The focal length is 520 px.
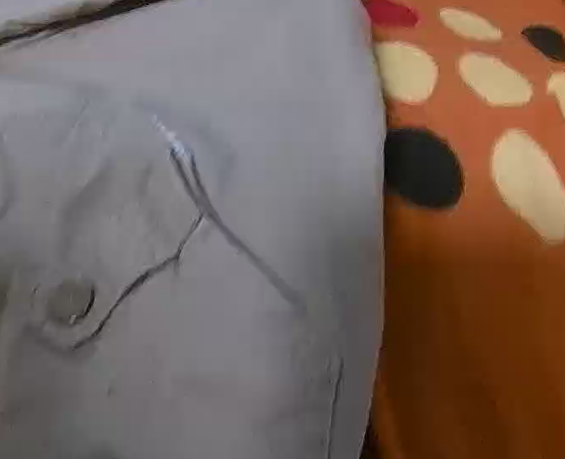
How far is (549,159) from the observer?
0.165 m

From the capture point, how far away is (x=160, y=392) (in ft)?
0.394

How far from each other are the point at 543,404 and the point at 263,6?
17.0cm

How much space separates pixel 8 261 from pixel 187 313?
6.5 centimetres

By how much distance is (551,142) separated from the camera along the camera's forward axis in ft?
0.556

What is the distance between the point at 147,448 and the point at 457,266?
97mm

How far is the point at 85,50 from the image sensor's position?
21.6 centimetres

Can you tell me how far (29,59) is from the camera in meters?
0.225

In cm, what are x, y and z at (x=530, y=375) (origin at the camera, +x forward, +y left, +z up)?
(12.3, -6.8, -3.4)

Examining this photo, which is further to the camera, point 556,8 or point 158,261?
point 556,8

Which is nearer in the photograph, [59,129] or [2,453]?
[2,453]

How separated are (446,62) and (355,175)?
0.091m

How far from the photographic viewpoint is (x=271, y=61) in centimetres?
17.8

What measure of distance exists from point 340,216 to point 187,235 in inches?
1.66

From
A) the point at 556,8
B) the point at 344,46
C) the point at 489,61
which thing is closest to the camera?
the point at 344,46

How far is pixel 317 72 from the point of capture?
17.0 centimetres

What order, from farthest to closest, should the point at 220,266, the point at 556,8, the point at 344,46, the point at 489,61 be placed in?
the point at 556,8 → the point at 489,61 → the point at 344,46 → the point at 220,266

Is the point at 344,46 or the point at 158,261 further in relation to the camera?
the point at 344,46

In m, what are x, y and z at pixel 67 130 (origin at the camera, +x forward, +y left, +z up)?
(0.180, 0.077, 0.040)

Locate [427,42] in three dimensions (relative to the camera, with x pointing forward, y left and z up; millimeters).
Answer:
(210, -64, 82)

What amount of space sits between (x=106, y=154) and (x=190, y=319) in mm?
73

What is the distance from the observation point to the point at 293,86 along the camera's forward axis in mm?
169

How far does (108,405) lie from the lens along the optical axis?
0.397 feet
